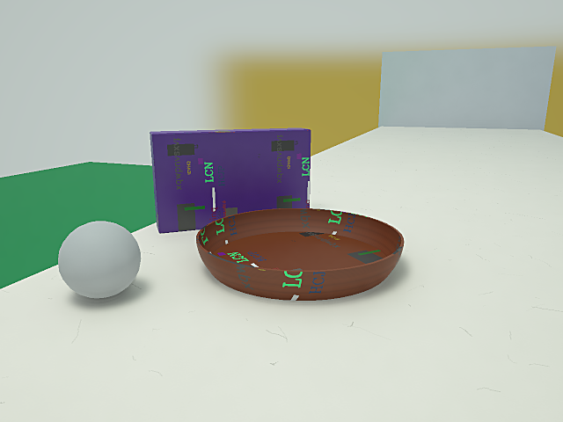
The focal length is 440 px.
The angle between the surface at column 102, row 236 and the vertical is 54 deg.
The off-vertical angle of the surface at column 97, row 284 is 18 deg.
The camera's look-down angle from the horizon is 14 deg.
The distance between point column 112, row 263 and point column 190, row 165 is 5.7 inches.
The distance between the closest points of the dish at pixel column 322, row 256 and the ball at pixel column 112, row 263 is 1.4 inches.
